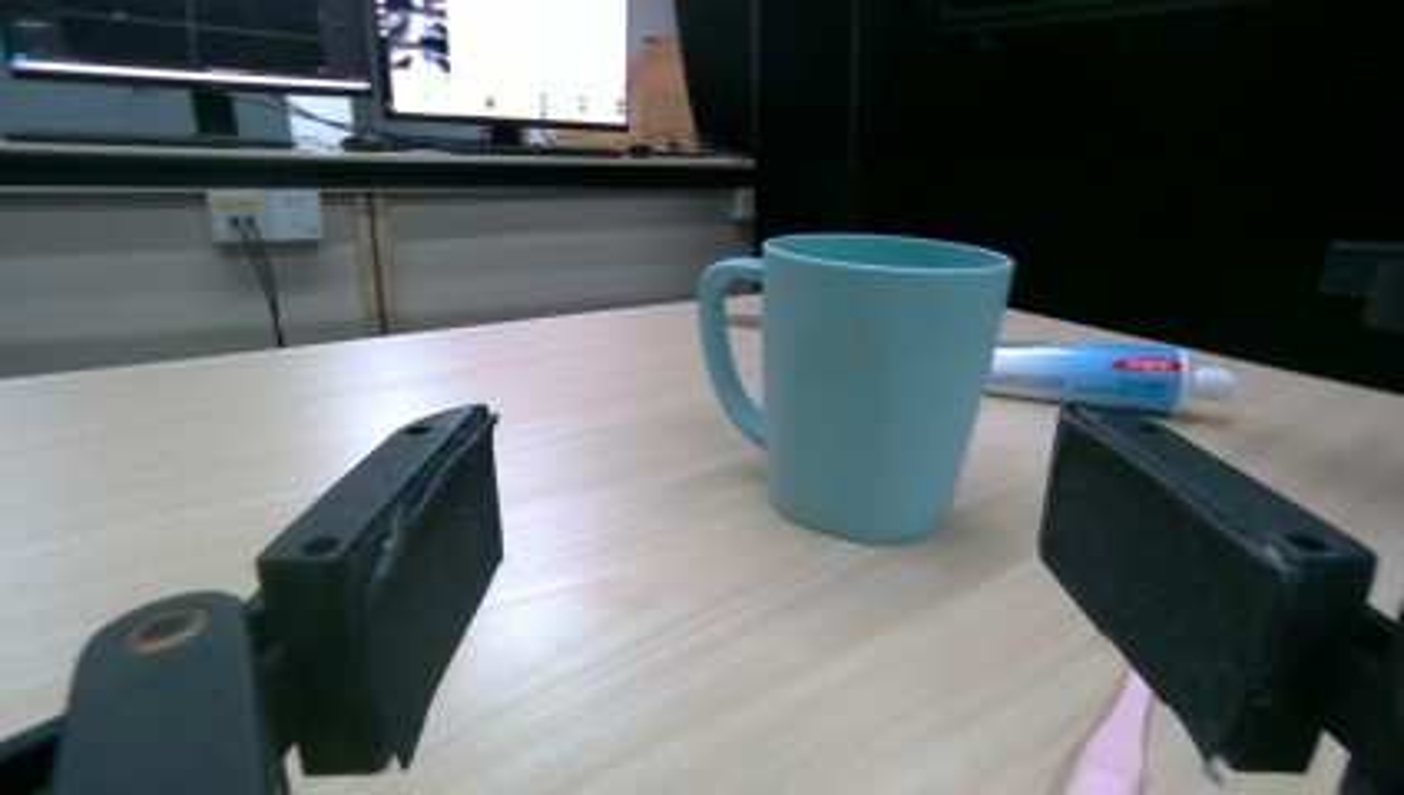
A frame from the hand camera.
In a selfie-style mirrored version of this photo, is the tube on the left side? Yes
Taking x as the pixel column, increasing rightward, which object would argmin over x return: the teal ceramic mug or the tube? The teal ceramic mug
Suppose you list the objects from nearest to farthest relative to the camera. Is the teal ceramic mug listed earlier than the tube? Yes
